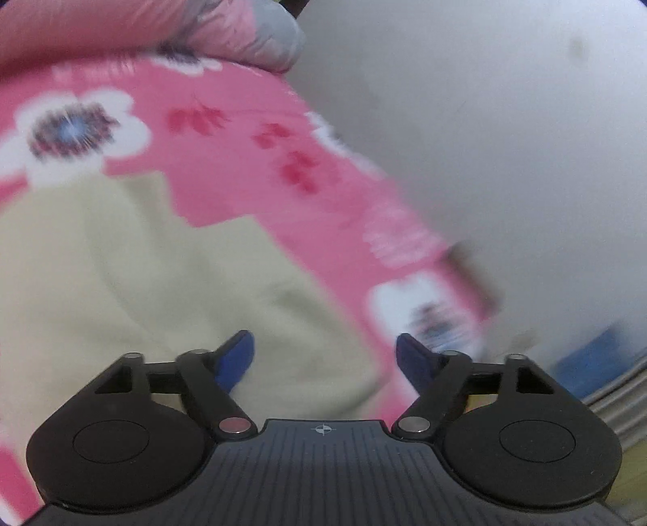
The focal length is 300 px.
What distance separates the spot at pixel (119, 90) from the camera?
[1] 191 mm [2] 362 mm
2
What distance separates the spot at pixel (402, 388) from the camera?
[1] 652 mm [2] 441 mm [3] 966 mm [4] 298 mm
4
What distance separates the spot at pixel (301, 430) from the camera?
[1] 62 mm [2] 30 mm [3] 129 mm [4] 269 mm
1
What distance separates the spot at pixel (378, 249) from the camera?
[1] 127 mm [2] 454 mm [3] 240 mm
2
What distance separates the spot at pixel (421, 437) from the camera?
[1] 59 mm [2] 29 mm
1
